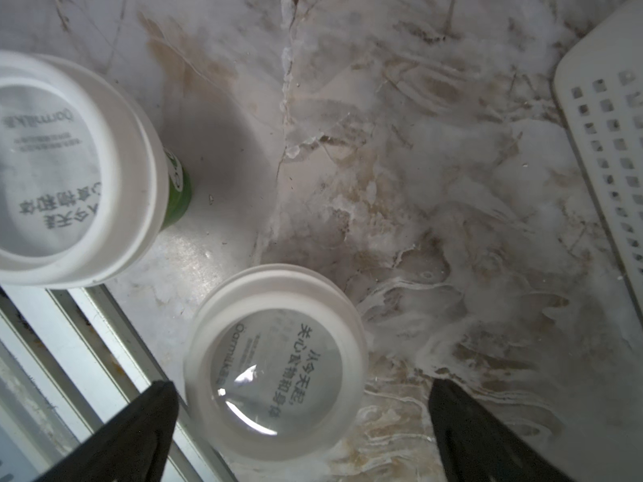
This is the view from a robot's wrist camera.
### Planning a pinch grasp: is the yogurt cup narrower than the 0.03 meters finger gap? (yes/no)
no

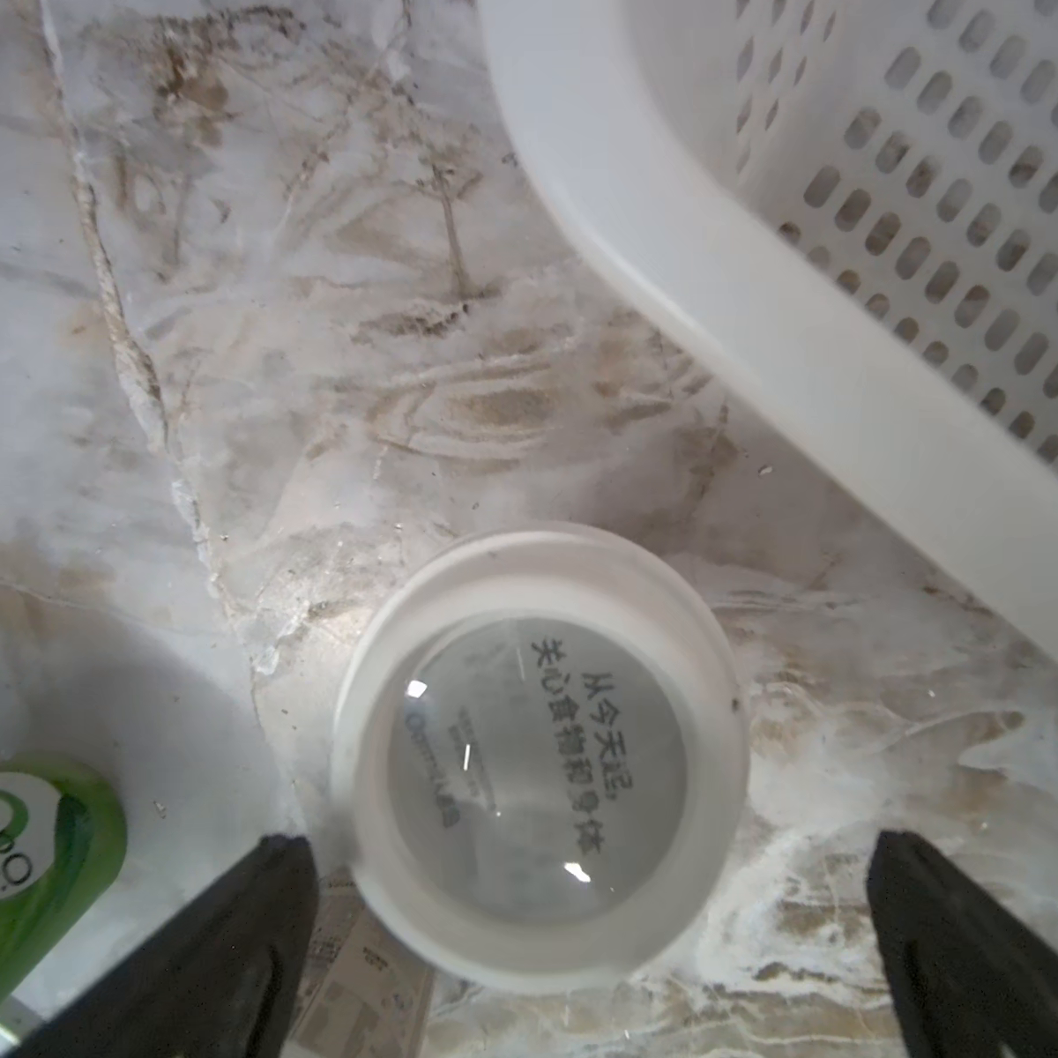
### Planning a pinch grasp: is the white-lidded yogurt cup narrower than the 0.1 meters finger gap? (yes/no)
yes

